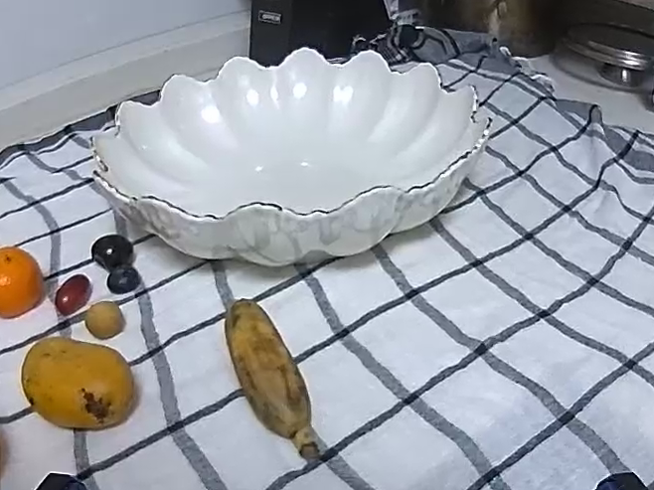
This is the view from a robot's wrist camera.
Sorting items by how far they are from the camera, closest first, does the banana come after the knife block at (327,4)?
no
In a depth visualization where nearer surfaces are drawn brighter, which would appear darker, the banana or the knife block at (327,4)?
the knife block
